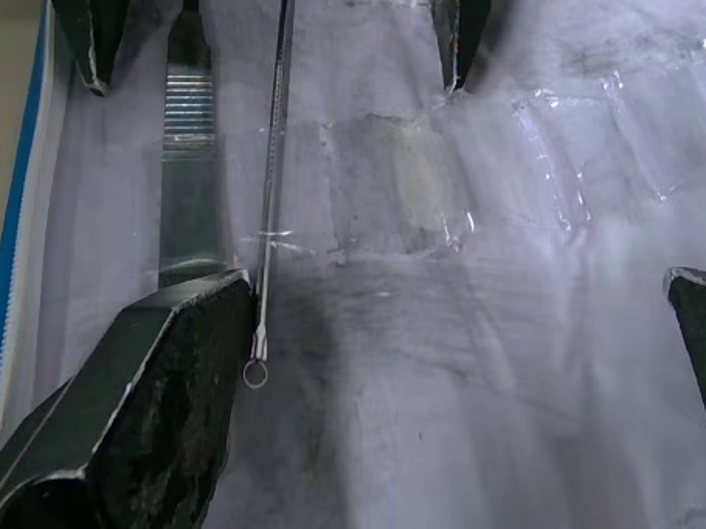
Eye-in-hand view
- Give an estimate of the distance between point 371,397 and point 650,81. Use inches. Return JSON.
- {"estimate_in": 3.4}
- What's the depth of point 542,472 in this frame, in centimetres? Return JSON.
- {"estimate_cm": 9.5}
